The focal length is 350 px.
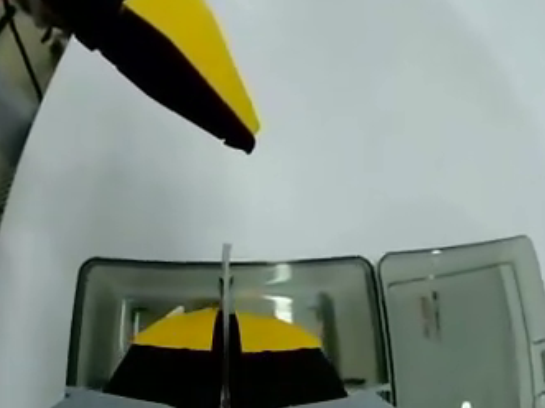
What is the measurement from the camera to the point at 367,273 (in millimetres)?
137

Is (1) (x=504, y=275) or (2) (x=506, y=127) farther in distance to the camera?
(2) (x=506, y=127)

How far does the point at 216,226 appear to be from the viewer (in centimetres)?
18.7

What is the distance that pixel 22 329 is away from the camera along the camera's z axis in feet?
0.46

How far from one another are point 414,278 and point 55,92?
26.9 cm

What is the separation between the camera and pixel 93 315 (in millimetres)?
122

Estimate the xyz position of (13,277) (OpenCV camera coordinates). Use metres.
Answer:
(-0.141, 0.047, 0.153)

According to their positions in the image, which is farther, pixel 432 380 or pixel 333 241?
pixel 333 241

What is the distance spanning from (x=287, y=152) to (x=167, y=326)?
0.482 ft

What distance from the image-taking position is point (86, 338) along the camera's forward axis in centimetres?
11.4

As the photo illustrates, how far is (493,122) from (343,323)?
0.746 ft

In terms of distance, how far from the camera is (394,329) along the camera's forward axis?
0.14m

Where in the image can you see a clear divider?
(228, 265)

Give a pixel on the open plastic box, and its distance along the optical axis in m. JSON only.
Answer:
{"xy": [101, 305], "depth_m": 0.128}

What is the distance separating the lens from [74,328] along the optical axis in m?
0.11

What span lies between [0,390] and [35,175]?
5.40 inches

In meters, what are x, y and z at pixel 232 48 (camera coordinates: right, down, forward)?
(-0.030, -0.125, 0.259)

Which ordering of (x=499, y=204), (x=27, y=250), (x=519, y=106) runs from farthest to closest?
(x=519, y=106), (x=499, y=204), (x=27, y=250)

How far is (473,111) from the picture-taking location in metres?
0.26
